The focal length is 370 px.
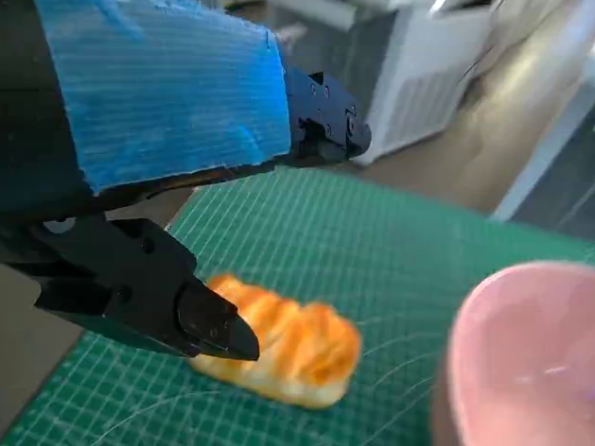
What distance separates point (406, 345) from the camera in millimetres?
273

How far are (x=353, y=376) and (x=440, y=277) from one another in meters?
0.13

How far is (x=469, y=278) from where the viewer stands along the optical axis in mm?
328

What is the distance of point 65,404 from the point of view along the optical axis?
0.21 m

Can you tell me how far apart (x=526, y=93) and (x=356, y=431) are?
2.37 meters

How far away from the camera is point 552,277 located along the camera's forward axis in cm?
21.9

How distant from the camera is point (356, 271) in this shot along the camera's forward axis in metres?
0.32

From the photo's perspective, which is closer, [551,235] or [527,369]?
[527,369]

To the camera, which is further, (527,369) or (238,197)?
(238,197)

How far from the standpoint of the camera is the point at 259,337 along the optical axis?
21.4cm

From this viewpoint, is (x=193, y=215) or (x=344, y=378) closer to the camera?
(x=344, y=378)

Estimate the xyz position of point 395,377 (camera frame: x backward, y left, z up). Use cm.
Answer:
(-25.4, -6.8, -10.6)

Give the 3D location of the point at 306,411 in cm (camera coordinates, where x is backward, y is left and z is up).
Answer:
(-23.0, -0.5, -11.8)

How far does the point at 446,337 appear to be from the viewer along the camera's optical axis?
281 millimetres

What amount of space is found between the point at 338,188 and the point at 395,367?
0.19m

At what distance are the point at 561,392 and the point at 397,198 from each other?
0.21m

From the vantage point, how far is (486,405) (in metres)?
0.24

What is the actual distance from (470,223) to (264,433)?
0.28m

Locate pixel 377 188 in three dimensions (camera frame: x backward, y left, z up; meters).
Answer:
(-0.401, -0.087, 0.037)

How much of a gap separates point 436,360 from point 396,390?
0.135 ft

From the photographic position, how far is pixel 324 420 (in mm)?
228
